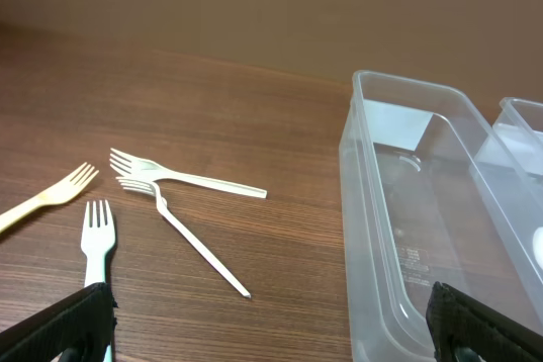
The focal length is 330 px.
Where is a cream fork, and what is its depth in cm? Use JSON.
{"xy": [68, 187], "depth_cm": 30.8}
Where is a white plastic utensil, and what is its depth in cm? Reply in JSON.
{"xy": [147, 187], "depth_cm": 32.5}
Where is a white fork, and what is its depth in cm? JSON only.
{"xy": [97, 234], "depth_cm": 27.3}
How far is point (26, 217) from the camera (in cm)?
27.8
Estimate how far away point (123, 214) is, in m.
0.296
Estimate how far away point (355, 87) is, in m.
0.349
